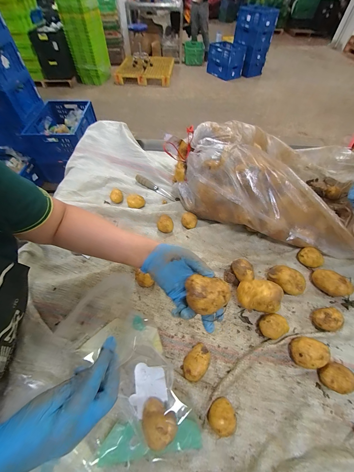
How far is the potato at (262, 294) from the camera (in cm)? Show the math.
Edge pixels: (236, 296), (283, 296)
Physical size ≈ 11.0 cm
Size in pixels = 283 - 236 = 47 px
Focal length ≈ 200 px
Distance = focal length * physical size / size in pixels = 200 * 11.0 / 47 = 46.8 cm
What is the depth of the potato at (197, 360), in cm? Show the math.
Edge pixels: (206, 347), (185, 378)
Physical size ≈ 7.7 cm
Size in pixels = sqrt((206 - 185)^2 + (378 - 347)^2) = 37 px
Distance = focal length * physical size / size in pixels = 200 * 7.7 / 37 = 41.6 cm
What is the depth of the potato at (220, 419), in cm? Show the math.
Edge pixels: (221, 396), (221, 437)
Physical size ≈ 7.3 cm
Size in pixels = 437 - 396 = 41 px
Distance = focal length * physical size / size in pixels = 200 * 7.3 / 41 = 35.6 cm
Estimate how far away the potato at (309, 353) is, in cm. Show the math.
Edge pixels: (288, 353), (330, 353)
Physical size ≈ 8.5 cm
Size in pixels = 330 - 288 = 42 px
Distance = focal length * physical size / size in pixels = 200 * 8.5 / 42 = 40.5 cm
